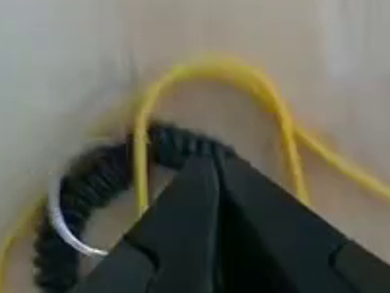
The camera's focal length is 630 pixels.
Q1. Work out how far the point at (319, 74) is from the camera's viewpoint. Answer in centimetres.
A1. The camera's distance to the point at (319, 74) comes out to 16.7 cm.

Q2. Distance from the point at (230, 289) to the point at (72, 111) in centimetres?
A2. The point at (72, 111) and the point at (230, 289) sit about 8.1 cm from each other.

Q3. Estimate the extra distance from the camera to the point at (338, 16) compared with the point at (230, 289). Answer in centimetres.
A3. From the camera, the point at (338, 16) is more distant than the point at (230, 289) by 7.4 cm.

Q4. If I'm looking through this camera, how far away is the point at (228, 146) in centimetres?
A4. Seen from the camera, the point at (228, 146) lies at a depth of 16.1 cm.

